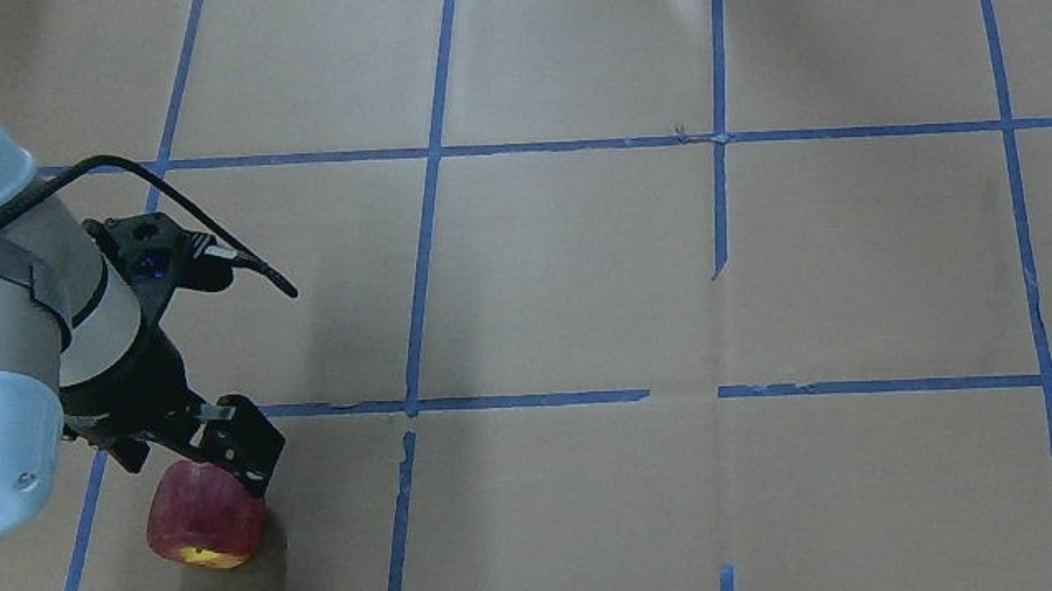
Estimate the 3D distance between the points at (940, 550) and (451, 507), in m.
0.360
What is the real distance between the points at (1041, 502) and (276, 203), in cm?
67.1
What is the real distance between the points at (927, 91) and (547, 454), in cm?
45.1
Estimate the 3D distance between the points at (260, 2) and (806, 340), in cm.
62.3
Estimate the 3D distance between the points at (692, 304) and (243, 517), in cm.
36.8
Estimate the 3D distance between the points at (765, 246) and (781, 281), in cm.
3.5
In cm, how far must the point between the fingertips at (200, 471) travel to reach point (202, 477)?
0.7
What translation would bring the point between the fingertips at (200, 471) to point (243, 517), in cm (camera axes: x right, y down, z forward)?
2.4, 3.3, 1.5
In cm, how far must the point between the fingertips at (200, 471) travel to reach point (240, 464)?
7.3
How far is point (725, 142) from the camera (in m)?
0.981
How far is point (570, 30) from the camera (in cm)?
104.2
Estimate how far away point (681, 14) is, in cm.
104.0
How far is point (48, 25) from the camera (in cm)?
108.5
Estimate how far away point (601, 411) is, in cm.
87.7
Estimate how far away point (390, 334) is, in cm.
92.0
